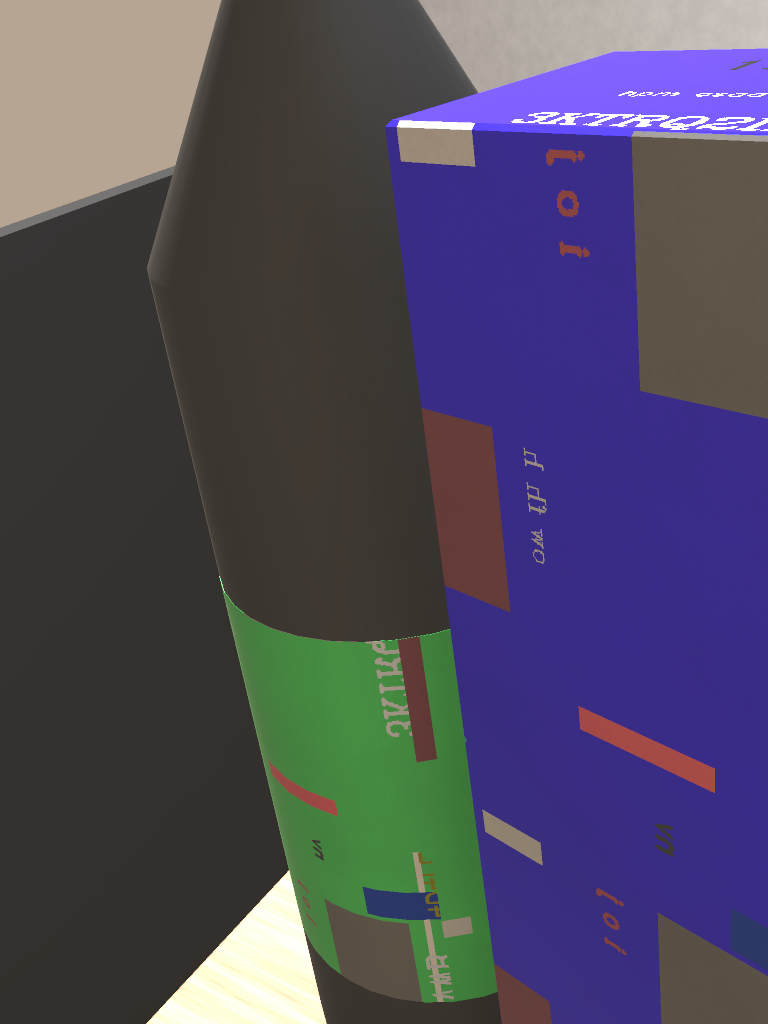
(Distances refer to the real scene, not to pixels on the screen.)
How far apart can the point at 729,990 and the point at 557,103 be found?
148mm

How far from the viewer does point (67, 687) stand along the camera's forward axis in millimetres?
729

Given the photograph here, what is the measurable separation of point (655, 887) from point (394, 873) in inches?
3.74

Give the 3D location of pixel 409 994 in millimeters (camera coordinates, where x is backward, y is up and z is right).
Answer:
(-301, -127, 7)

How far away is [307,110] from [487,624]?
0.10 m

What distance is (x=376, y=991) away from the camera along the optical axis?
30.6 centimetres

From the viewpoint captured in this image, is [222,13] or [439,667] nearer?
[222,13]

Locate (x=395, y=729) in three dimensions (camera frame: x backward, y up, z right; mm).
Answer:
(-259, -49, 3)

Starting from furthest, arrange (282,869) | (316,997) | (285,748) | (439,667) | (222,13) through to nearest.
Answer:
(282,869)
(316,997)
(285,748)
(439,667)
(222,13)

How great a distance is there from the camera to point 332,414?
22.3cm

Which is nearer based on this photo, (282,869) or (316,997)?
(316,997)

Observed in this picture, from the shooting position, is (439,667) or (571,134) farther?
(439,667)

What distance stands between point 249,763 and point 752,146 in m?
0.81

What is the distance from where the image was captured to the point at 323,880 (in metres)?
0.29

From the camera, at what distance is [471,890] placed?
0.28 m

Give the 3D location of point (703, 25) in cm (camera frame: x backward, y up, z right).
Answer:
(-383.7, 162.5, 106.7)

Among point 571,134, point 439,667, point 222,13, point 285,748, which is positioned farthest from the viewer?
point 285,748

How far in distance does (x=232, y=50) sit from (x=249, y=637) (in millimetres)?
127

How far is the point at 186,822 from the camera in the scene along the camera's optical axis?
2.775 feet

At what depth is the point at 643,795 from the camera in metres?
0.19

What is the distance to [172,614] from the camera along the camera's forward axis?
2.611ft

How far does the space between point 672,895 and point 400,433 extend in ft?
0.32

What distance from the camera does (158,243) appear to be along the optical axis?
237 millimetres
